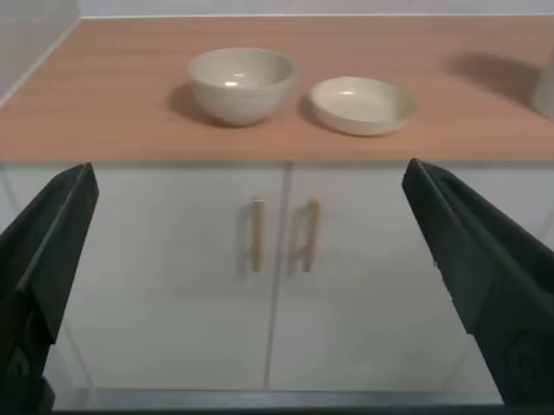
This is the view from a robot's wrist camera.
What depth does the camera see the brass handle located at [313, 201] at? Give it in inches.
23 in
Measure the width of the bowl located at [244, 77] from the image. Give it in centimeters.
12 cm
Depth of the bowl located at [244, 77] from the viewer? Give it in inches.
24 in
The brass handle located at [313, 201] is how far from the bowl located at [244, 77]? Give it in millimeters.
205 mm
